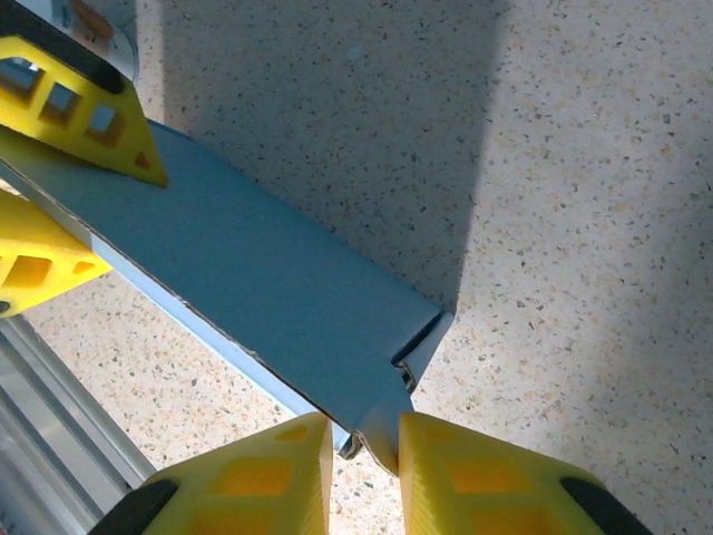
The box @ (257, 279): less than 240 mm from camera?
Yes.
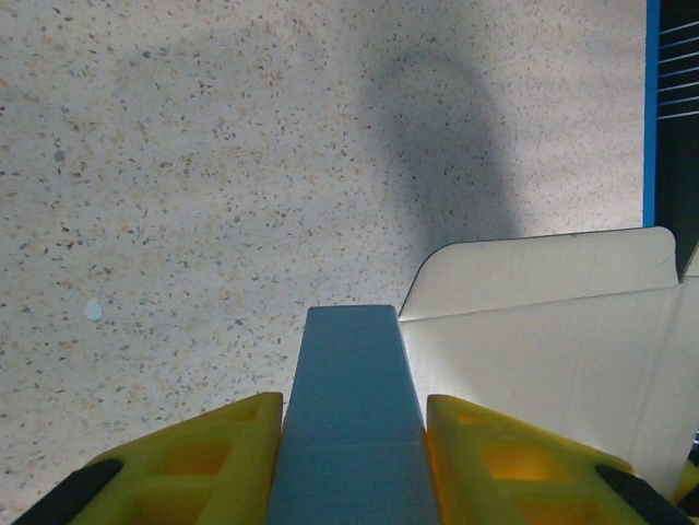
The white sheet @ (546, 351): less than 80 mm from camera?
No.
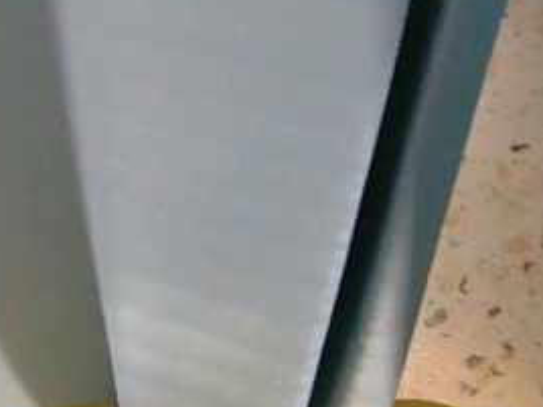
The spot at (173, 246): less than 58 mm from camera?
No.
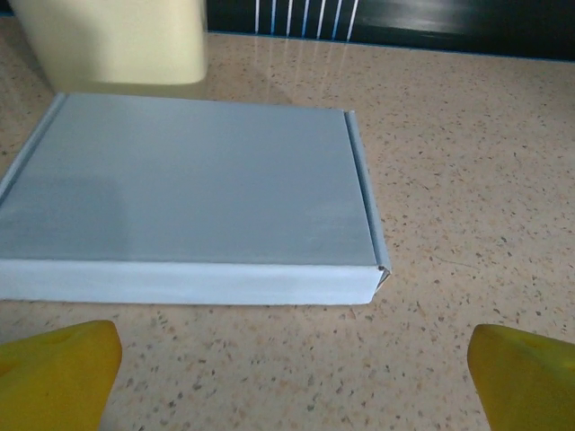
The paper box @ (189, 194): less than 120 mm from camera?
No.
